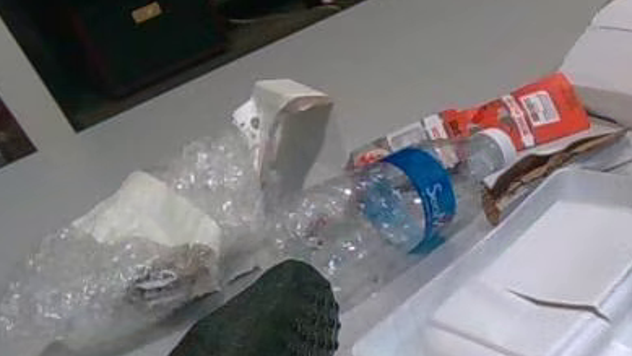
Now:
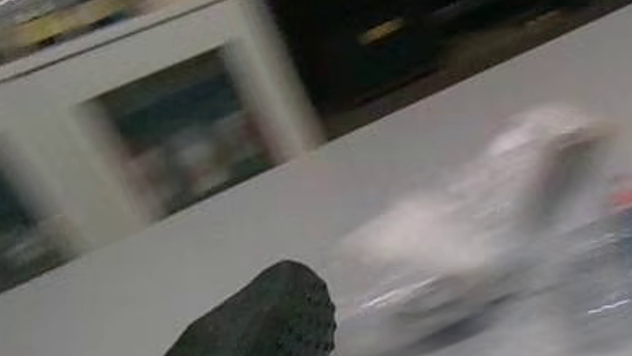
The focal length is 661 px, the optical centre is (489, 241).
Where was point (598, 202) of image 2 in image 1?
[335, 170]
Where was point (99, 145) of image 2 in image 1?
out of view
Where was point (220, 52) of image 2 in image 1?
out of view
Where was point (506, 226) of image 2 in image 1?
[238, 199]
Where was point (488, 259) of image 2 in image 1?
[217, 232]
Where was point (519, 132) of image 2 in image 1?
[254, 106]
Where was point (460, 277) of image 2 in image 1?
[187, 252]
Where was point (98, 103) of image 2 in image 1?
out of view
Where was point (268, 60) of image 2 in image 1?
[8, 45]
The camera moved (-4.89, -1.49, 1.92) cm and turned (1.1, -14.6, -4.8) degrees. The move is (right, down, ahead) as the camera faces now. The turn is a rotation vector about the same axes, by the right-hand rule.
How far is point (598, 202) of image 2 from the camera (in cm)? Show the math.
Same point in image 1: (335, 170)
Lens distortion: small
With the camera's turn undone = (335, 170) rotated by (-1.1, 14.6, 4.8) degrees = (512, 179)
Disparity in x = 512 − 598 = -86 px
Pixels from centre = 512 − 489 = 23 px
Depth = (focal length × move right − pixels from centre × move ahead) ÷ disparity = (661 × (-4.89) − 23 × 1.92) ÷ (-86) = (-3232.29 − 44.16) ÷ (-86) = -3276.45 ÷ (-86) = 38.1 cm
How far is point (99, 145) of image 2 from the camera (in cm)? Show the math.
Same point in image 1: out of view, so can't triangulate
Depth by eye ≈ 97.3 cm
